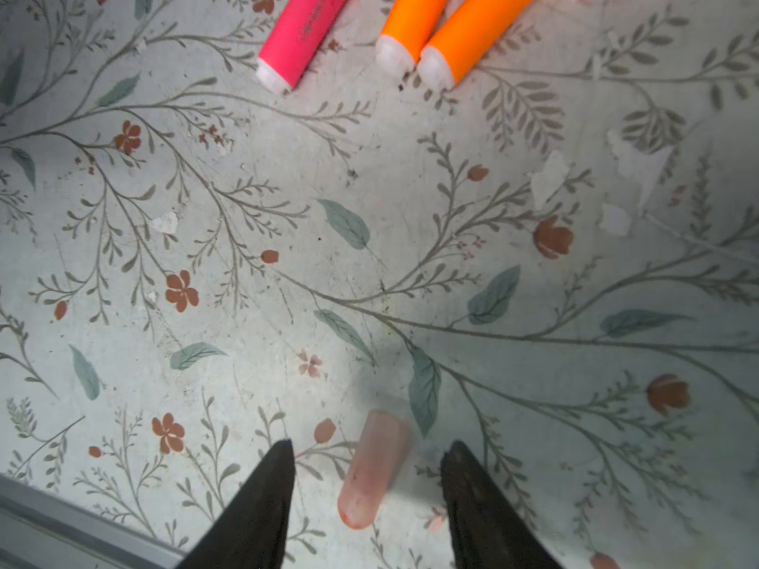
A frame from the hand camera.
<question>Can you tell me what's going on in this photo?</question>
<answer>A gripper's two dark fingers are positioned around a small pinkish piece on a worn floral-patterned surface, with brightly coloured cylindrical objects at the top edge.</answer>
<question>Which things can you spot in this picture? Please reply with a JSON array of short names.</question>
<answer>["pink cylindrical object with a white end", "orange cylindrical object with a white end", "orange cylindrical object with a white end", "translucent pinkish cap-like piece", "floral-patterned surface", "dark gripper fingers"]</answer>
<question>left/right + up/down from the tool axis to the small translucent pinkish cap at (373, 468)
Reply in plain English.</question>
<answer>To face the small translucent pinkish cap at (373, 468) head-on, the hand should translate 0.2cm right and 2.9cm down.</answer>
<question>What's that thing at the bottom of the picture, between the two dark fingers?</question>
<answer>It's a small, translucent pinkish piece with a rounded end, which looks like a cap.</answer>
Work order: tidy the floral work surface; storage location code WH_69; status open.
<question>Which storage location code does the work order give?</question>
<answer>The work order gives the storage location code WH_69.</answer>
